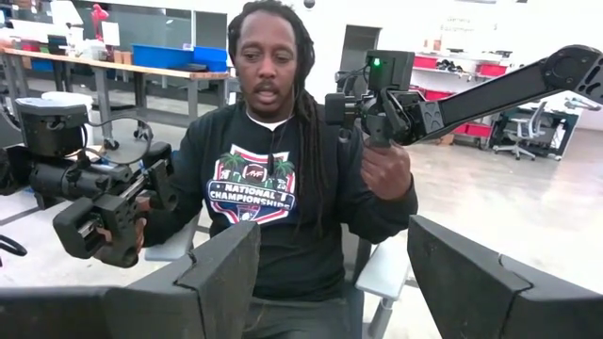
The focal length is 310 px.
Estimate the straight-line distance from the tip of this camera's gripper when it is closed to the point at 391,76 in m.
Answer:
0.398

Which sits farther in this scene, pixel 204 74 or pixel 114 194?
pixel 204 74

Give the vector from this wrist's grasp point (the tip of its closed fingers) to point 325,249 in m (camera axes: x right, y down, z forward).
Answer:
(0.043, 0.170, 0.649)

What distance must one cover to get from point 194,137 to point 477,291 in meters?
0.774

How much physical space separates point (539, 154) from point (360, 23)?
4.034m

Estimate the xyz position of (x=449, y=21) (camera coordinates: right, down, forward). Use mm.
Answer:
(2354, -2449, 4880)

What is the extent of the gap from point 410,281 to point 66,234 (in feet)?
6.335

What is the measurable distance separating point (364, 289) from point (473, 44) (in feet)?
17.851

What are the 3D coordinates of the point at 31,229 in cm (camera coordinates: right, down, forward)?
(-180.7, 37.5, 200.2)

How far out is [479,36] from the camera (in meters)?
4.831

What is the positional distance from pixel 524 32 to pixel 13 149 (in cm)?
605.7

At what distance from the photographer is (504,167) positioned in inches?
189.17

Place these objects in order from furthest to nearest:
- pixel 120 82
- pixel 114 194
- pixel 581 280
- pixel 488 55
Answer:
pixel 488 55, pixel 120 82, pixel 581 280, pixel 114 194

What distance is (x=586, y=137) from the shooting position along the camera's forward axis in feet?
19.210

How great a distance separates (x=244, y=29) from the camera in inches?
26.27

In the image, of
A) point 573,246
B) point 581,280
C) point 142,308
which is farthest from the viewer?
point 573,246

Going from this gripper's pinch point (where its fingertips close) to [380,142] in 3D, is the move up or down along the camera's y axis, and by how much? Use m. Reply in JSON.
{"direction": "up", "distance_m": 0.067}

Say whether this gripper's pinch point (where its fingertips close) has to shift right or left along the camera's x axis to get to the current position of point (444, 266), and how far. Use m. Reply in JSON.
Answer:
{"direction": "right", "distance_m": 0.028}

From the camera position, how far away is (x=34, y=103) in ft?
1.201

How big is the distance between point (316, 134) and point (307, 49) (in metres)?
0.202

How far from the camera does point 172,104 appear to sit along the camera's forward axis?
12.085ft

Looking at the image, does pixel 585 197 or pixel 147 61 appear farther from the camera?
pixel 585 197

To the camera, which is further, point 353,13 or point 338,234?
point 353,13

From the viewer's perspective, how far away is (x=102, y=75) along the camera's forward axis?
3005mm

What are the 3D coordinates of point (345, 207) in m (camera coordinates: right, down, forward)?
(0.102, 0.086, 0.759)

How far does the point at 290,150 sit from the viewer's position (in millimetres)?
747

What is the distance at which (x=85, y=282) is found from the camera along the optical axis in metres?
1.627
